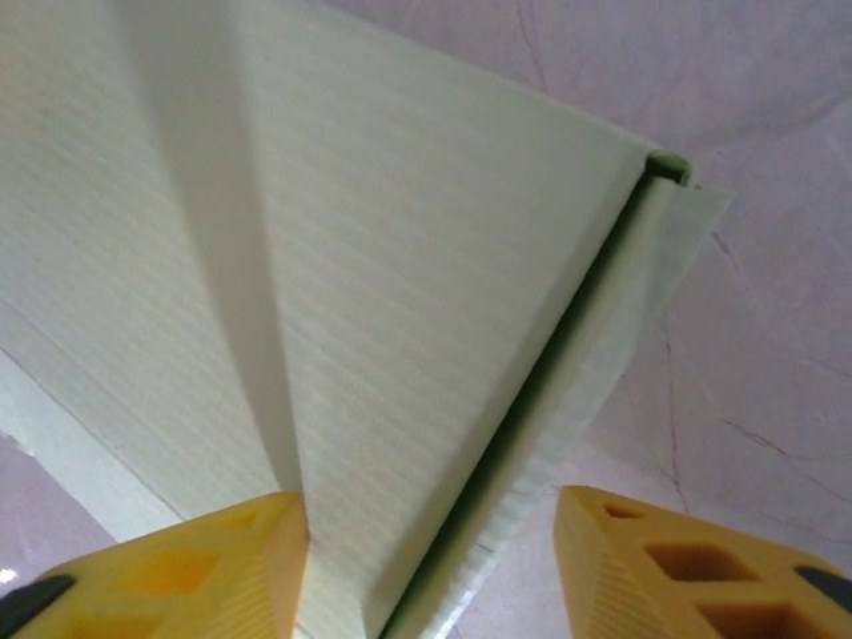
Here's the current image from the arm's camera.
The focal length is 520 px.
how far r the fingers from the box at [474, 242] 52 millimeters
